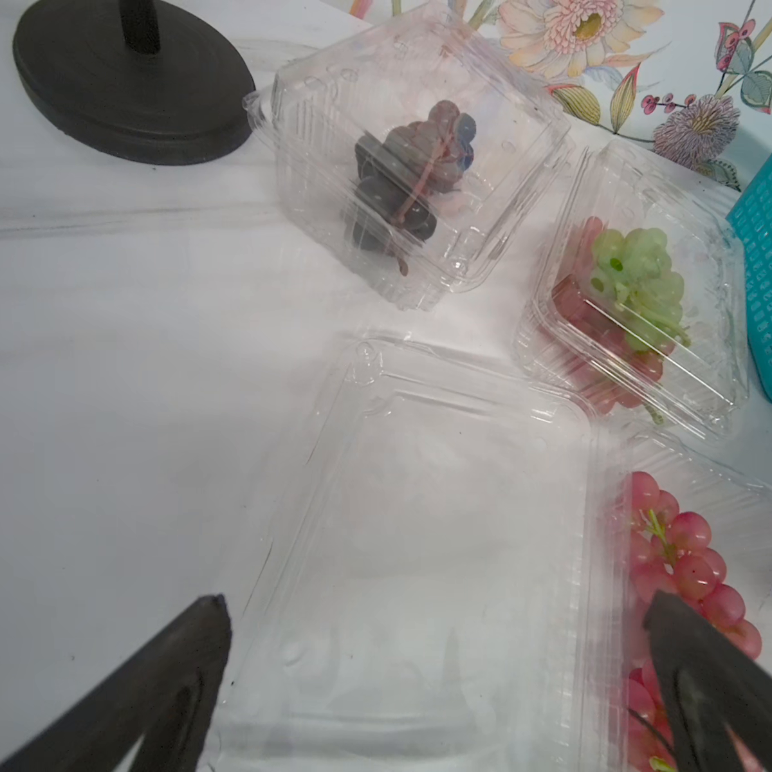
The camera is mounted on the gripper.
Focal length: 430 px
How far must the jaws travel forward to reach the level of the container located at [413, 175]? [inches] 6.7 in.
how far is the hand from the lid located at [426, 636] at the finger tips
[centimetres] 10.4 cm.
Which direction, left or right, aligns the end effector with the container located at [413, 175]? Left.
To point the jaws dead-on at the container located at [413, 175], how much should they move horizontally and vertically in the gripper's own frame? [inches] 0.5 in to the left / 2.9 in up.
